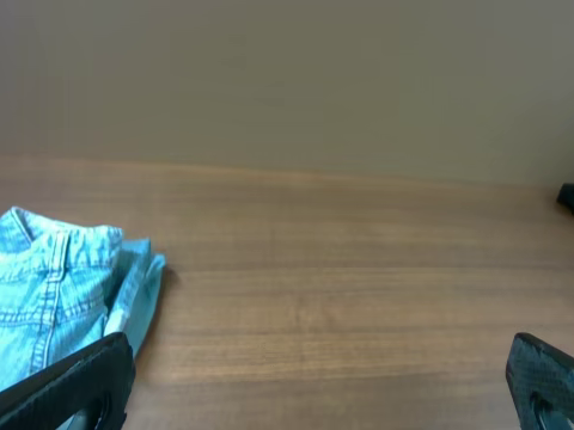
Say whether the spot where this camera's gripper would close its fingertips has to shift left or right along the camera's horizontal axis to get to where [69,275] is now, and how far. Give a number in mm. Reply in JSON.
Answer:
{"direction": "left", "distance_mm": 186}

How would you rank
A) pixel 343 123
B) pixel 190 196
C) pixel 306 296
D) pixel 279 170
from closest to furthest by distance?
pixel 306 296 → pixel 190 196 → pixel 343 123 → pixel 279 170

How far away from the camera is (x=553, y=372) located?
72 mm

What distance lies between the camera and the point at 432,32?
0.539 m

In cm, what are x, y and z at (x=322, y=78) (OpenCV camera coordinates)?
(5.4, -20.4, 57.5)

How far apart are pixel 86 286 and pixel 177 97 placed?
1.110 ft

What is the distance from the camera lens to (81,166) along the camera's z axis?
0.614 metres

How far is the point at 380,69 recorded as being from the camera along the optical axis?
1.872 ft

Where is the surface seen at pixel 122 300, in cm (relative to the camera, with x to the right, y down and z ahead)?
(-14.3, 7.5, 35.5)

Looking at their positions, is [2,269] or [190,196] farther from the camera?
[190,196]

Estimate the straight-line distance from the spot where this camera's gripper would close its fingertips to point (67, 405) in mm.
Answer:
53

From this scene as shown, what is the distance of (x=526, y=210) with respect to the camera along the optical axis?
65.1cm

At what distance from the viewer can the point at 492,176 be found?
70.4cm

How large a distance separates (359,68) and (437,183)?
0.264 meters

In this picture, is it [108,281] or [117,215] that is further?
[117,215]

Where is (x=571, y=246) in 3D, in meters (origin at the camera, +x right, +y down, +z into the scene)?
(0.457, 0.051, 0.579)

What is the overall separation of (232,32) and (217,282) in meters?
0.332

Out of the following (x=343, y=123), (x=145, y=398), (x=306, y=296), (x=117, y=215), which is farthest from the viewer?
(x=343, y=123)

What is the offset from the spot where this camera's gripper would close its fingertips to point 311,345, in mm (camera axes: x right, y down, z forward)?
(17, 99, 299)

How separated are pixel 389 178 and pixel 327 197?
5.73 inches

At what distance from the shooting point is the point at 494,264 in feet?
1.719

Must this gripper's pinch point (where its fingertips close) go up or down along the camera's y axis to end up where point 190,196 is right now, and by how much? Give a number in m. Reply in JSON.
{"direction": "up", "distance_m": 0.061}

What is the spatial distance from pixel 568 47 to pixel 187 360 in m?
0.687

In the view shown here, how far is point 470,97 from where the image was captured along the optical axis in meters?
0.603

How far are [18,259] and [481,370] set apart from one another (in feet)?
1.492

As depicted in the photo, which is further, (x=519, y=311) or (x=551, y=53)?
(x=551, y=53)

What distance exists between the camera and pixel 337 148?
649 mm
